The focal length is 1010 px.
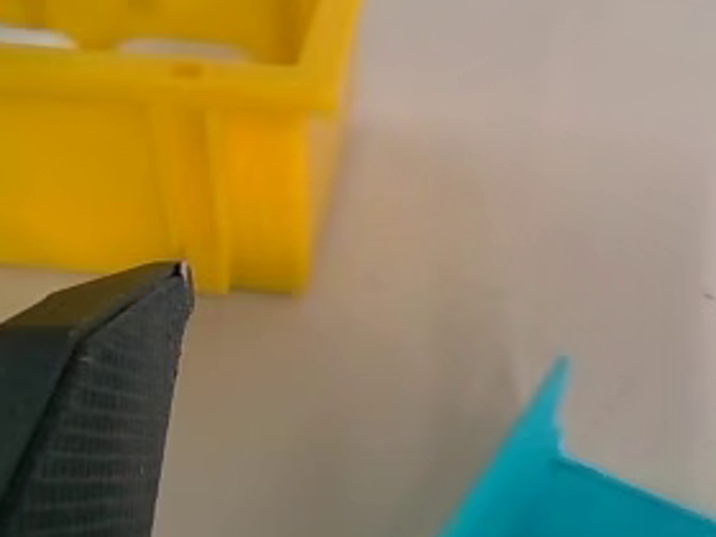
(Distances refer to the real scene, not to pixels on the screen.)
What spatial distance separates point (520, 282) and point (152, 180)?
109mm

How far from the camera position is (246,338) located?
0.904 ft

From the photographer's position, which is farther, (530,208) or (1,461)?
(530,208)

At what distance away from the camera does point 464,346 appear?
0.274 m

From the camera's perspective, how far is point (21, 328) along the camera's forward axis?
0.259 ft

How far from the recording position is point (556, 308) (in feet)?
0.940

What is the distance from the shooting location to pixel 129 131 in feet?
0.810

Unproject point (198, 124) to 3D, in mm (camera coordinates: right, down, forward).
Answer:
(-37, -34, 240)

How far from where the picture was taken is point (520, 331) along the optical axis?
11.00 inches

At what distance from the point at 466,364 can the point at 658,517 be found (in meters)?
0.068

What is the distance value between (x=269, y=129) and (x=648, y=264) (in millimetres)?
130

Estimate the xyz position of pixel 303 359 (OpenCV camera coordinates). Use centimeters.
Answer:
(-1.4, 2.4, 27.0)

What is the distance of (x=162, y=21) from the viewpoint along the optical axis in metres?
0.346

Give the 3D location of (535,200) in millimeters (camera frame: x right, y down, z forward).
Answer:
(59, -22, 327)

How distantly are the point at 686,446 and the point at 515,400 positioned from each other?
4.4cm

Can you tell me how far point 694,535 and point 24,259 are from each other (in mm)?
192

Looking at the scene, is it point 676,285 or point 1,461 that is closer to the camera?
point 1,461

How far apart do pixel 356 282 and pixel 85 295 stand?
0.205m

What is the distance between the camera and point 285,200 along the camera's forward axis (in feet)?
0.851

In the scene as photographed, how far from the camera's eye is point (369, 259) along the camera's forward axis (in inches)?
11.89
